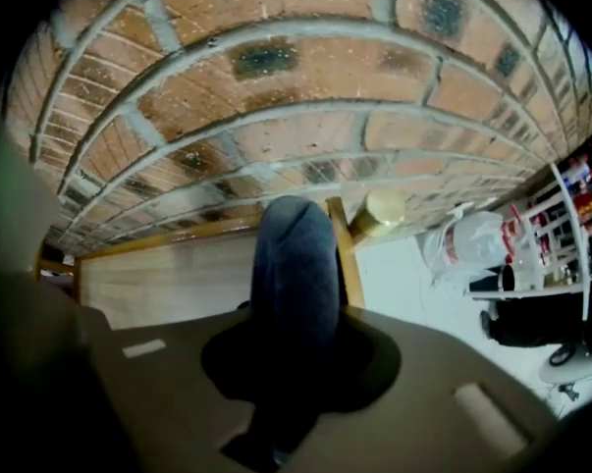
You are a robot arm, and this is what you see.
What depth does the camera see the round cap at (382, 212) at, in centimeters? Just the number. 6.7
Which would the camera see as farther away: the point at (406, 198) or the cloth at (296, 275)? point at (406, 198)
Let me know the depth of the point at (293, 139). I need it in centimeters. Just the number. 12.0
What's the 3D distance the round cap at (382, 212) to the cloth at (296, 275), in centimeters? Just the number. 5.5
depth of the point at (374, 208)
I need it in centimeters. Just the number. 6.8
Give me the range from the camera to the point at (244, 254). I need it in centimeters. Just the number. 12.3
